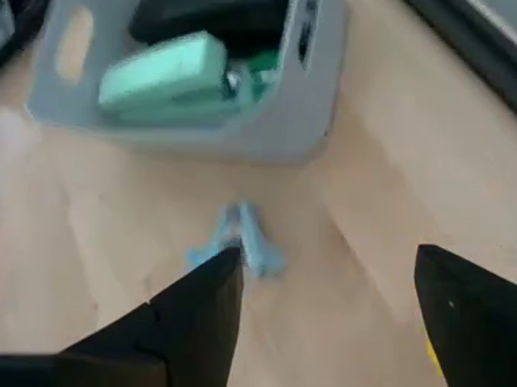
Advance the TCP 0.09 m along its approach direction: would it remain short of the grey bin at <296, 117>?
Yep.
